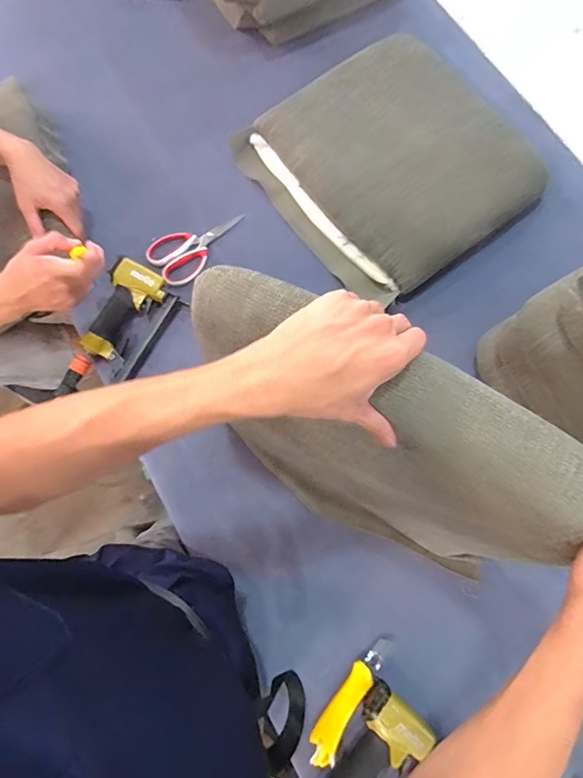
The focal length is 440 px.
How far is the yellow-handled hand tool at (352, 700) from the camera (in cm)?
61.2
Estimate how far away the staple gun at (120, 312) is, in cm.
74.2
